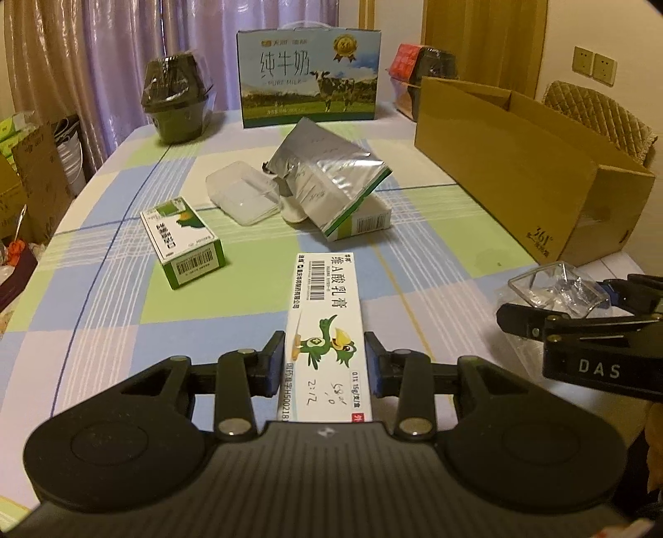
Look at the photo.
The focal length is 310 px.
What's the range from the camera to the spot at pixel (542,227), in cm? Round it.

26

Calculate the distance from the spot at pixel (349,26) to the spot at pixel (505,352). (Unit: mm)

1357

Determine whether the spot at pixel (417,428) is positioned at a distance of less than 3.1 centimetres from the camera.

No.

